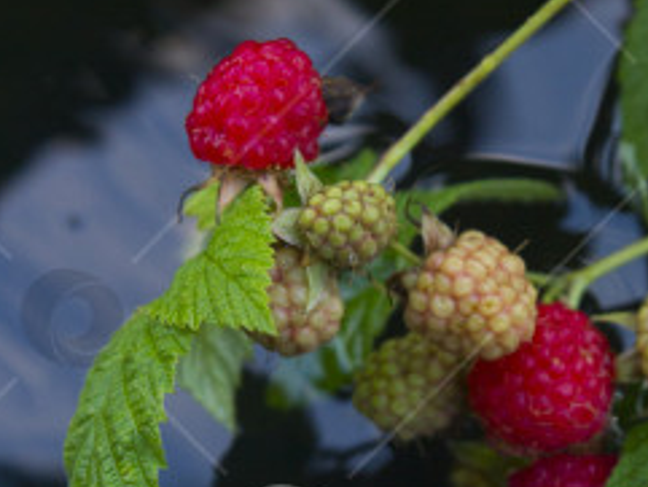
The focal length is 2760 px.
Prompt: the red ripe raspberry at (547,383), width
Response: 18 millimetres.

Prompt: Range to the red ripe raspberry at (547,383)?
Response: 334 millimetres.

